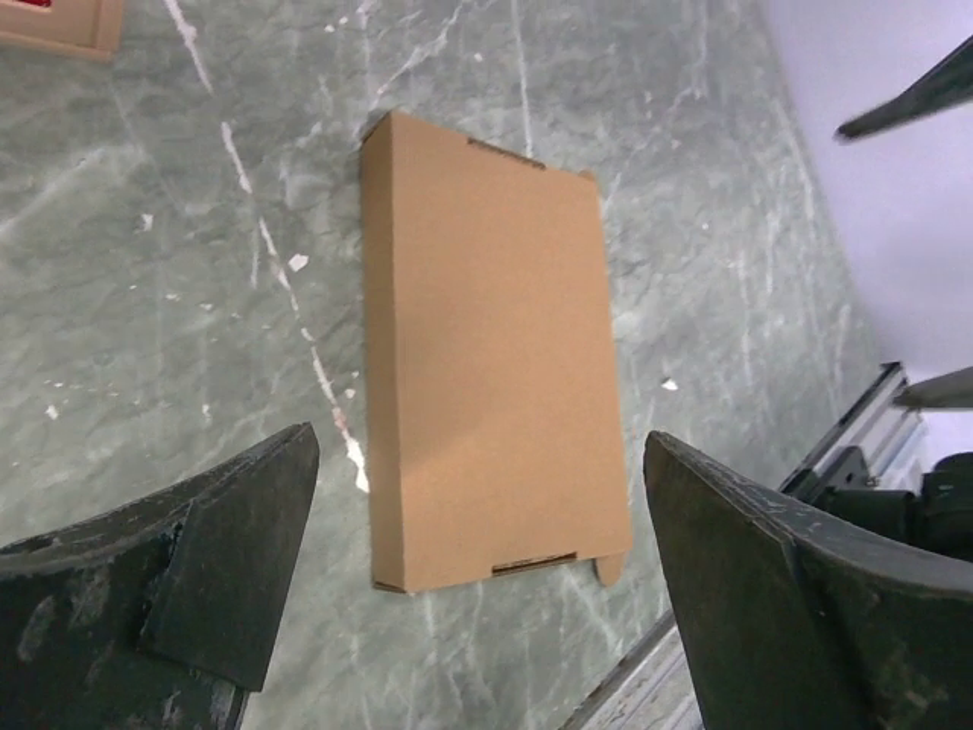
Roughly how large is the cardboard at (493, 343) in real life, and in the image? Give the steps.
Actual size ≈ 19.8 cm
Edges: (485, 145), (503, 574)
Apparent size = sqrt((503 - 485)^2 + (574 - 145)^2) = 429 px
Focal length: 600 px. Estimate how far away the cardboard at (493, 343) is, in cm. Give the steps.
Depth = focal length * actual size / apparent size = 600 * 19.8 / 429 = 27.7 cm
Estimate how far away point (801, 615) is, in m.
0.074
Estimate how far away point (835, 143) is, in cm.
64.4
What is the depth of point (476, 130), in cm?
33.2
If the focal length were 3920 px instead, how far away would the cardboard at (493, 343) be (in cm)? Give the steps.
Depth = focal length * actual size / apparent size = 3920 * 19.8 / 429 = 180.9 cm
